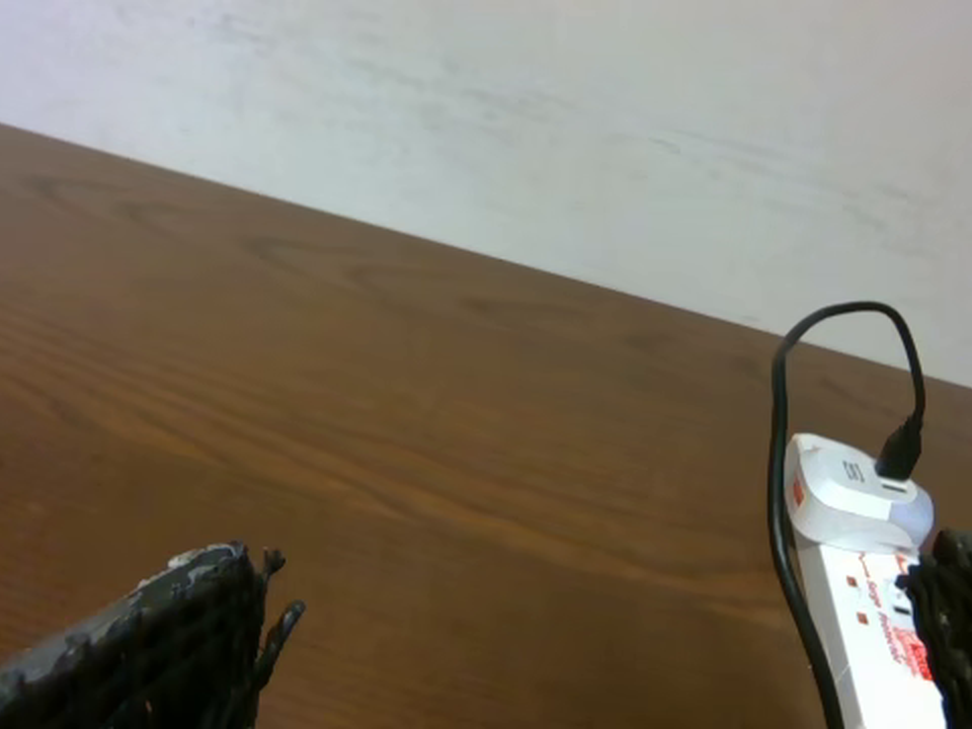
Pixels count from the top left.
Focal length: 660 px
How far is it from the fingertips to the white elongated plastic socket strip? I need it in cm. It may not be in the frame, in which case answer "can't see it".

27.3

